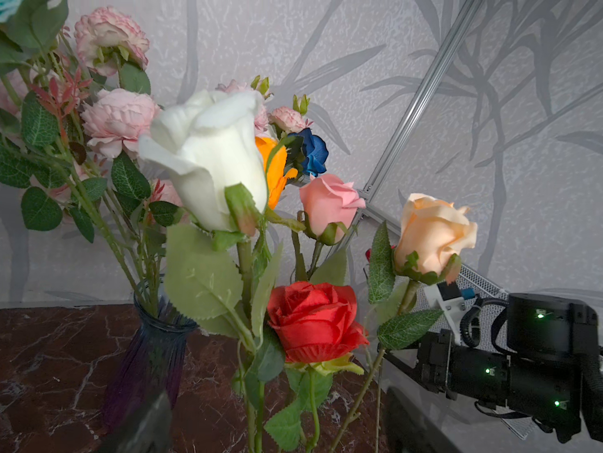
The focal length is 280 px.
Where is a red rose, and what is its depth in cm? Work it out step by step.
Location: (311, 312)
Opposite edges: (275, 331), (356, 309)
Size in pixels = sqrt((356 - 275)^2 + (331 - 309)^2) = 84 px
Real size ≈ 6.2 cm
Depth = focal length * real size / size in pixels = 280 * 6.2 / 84 = 20.7 cm
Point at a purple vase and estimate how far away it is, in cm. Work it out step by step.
Location: (150, 368)
Opposite edges: (123, 359), (181, 376)
Size in pixels = sqrt((181 - 123)^2 + (376 - 359)^2) = 60 px
Real size ≈ 8.2 cm
Depth = focal length * real size / size in pixels = 280 * 8.2 / 60 = 38.3 cm
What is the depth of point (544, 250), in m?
0.584
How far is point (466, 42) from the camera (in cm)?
73.2
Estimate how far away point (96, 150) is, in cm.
24.2
